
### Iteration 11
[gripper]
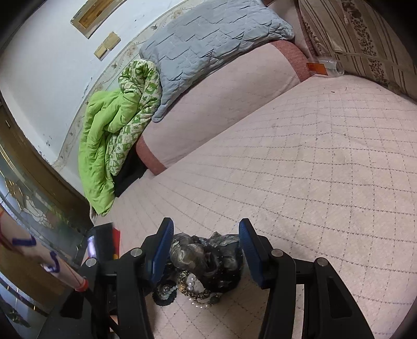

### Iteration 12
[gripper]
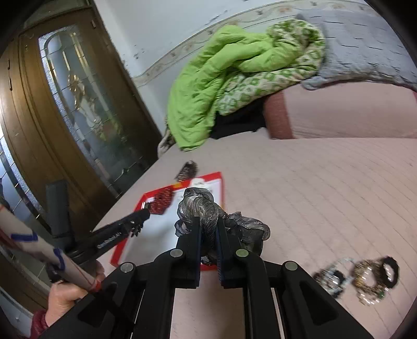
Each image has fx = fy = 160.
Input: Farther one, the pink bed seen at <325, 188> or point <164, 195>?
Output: Point <164, 195>.
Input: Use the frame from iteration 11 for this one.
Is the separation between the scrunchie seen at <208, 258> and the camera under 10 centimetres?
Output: No.
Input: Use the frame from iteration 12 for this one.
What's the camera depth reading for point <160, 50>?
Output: Approximately 78.7 centimetres.
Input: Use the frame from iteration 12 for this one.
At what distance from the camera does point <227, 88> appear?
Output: Approximately 60.2 centimetres.
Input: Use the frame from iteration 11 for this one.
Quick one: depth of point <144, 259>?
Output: Approximately 7.5 centimetres.
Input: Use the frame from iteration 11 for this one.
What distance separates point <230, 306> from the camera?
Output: Approximately 15.5 centimetres.
